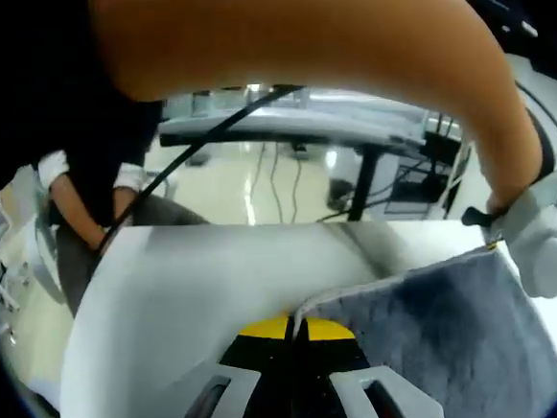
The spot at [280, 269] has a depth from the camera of 17.6 cm.
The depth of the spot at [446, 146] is 200.8 cm.
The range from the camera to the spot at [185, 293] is 13.8 cm.
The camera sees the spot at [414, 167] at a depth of 163.5 cm.
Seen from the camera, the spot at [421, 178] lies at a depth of 170.7 cm.
